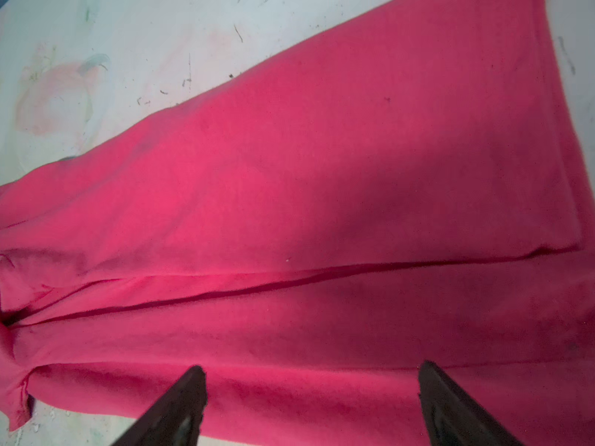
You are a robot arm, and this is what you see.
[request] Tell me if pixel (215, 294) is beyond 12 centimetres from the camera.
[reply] Yes
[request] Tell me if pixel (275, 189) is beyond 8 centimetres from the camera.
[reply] Yes
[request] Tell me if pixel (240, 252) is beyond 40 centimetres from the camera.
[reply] No
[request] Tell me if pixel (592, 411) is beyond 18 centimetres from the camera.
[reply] No
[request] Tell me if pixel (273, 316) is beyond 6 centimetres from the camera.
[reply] Yes
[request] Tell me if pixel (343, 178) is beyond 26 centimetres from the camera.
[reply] No
